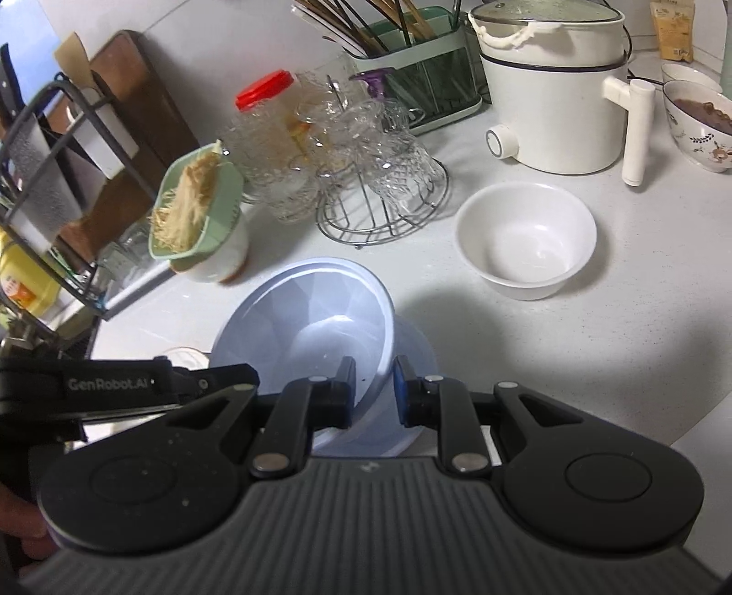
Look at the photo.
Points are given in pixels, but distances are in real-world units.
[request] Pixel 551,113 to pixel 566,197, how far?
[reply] Around 9.6 cm
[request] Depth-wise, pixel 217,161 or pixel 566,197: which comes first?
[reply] Pixel 566,197
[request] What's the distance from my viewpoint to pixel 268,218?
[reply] Around 47.7 cm
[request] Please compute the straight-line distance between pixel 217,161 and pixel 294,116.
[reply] Around 11.3 cm
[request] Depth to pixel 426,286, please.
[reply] Around 30.4 cm
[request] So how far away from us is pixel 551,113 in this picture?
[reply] Around 26.9 cm
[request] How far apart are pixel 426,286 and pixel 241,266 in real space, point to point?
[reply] Around 25.5 cm
